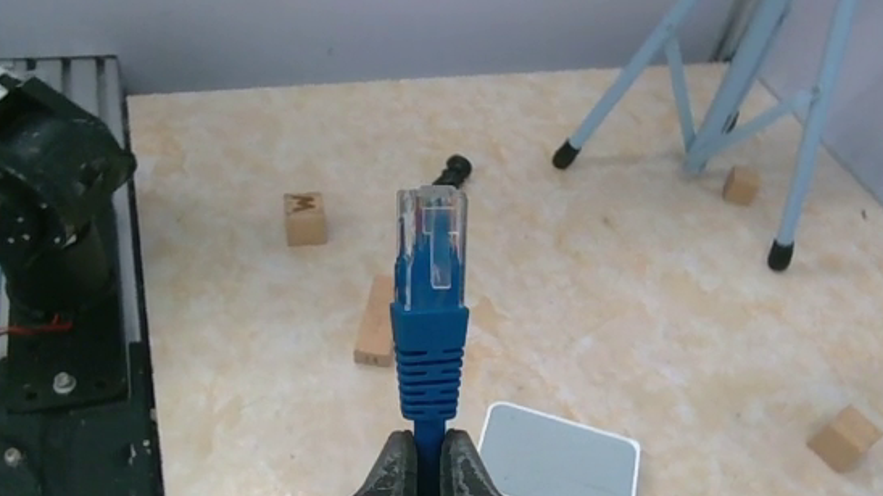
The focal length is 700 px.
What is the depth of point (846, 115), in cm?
77.1
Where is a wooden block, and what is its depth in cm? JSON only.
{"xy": [848, 435], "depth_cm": 48.0}
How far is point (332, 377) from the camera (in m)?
0.484
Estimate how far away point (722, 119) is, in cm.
62.0
